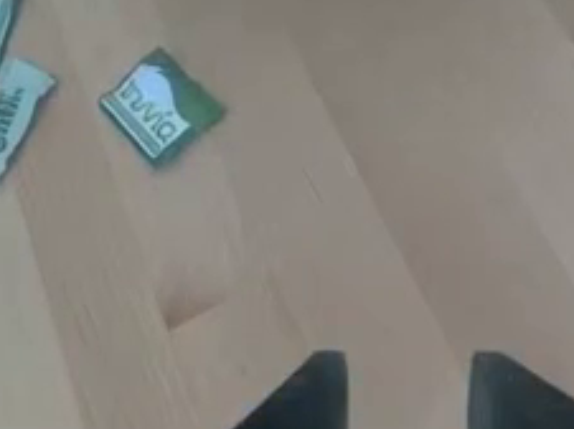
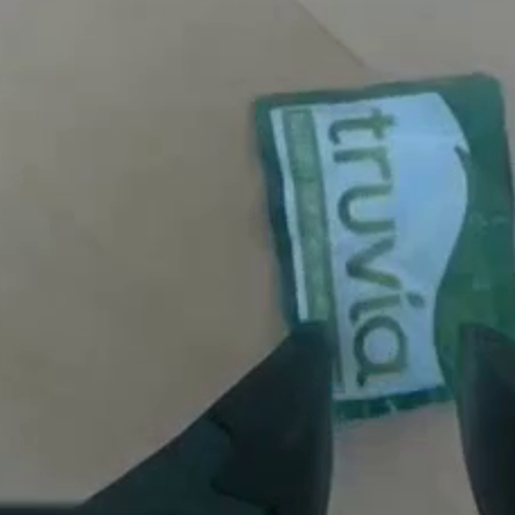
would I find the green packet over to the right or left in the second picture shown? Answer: right
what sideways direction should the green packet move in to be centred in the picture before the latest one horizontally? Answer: right
